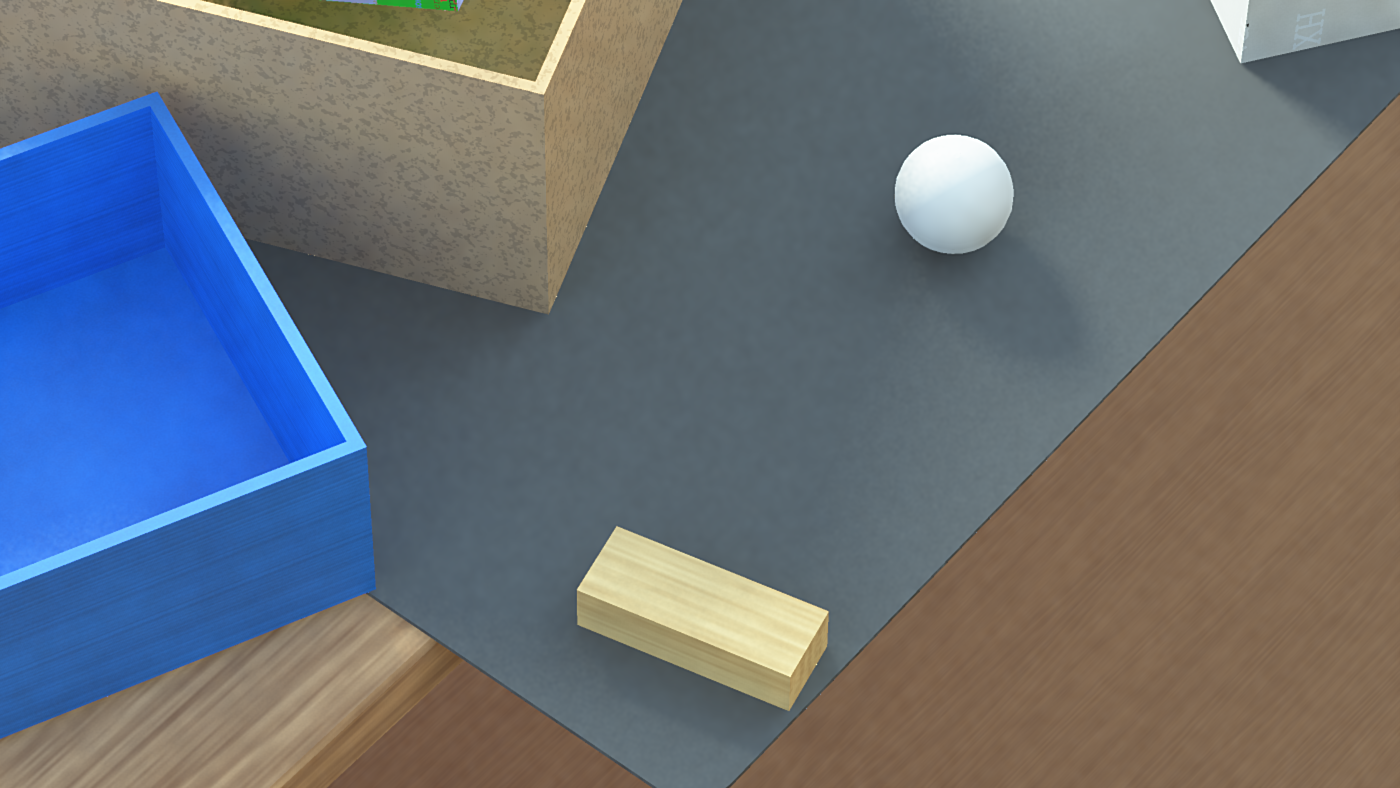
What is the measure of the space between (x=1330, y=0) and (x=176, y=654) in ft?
1.645

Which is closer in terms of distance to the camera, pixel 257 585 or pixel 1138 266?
pixel 257 585

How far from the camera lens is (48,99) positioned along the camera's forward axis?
6.409ft

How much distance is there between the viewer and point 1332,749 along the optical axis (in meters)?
2.610

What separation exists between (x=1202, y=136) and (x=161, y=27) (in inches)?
15.39

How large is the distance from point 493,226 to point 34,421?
0.176 meters

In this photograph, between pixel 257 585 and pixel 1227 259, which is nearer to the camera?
pixel 257 585

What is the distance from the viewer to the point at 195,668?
186.6cm

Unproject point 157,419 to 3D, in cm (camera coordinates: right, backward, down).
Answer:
(-19.1, -192.6, 0.9)

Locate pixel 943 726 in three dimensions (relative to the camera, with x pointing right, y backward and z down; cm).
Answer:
(11.7, -261.7, 15.9)

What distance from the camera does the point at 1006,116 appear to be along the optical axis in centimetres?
202.0

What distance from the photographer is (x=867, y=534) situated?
6.238 ft

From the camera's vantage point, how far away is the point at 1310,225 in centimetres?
281.0

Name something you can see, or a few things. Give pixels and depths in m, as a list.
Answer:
- block (702, 618): 1.853 m

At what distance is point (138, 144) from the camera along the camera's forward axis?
1.925 metres

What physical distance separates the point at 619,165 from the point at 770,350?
0.102 meters

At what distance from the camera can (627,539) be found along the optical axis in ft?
6.147
